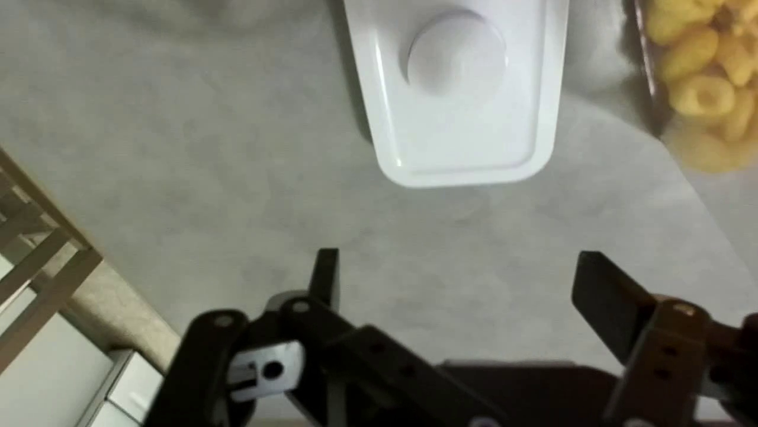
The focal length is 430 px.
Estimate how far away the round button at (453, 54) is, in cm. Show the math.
True span ≈ 5.9 cm
Endpoints: (411, 45), (506, 65)
Apparent span = √((506 − 411)² + (65 − 45)²) = 97 px
Distance = focal length × true span ÷ apparent span = 430 × 5.9 ÷ 97 = 26.2 cm
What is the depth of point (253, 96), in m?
0.306
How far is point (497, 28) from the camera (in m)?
0.256
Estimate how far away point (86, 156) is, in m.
0.360
